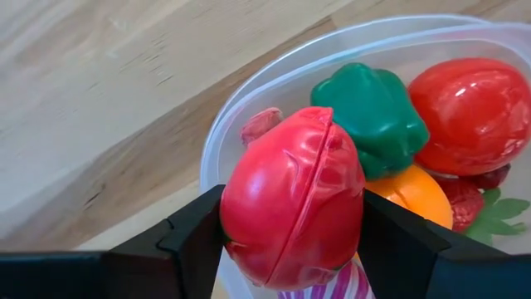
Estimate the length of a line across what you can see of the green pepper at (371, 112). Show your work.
Actual size: about 5.0 cm
Endpoints: (339, 70), (410, 164)
Size in pixels = sqrt((410 - 339)^2 + (164 - 70)^2) = 118 px
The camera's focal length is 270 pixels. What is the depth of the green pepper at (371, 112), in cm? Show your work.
Depth = focal length * actual size / size in pixels = 270 * 5.0 / 118 = 11.4 cm
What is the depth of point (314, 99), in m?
0.12
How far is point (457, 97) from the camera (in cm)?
10.8
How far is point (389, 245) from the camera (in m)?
0.08
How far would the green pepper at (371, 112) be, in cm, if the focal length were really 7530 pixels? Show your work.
Depth = focal length * actual size / size in pixels = 7530 * 5.0 / 118 = 319.1 cm
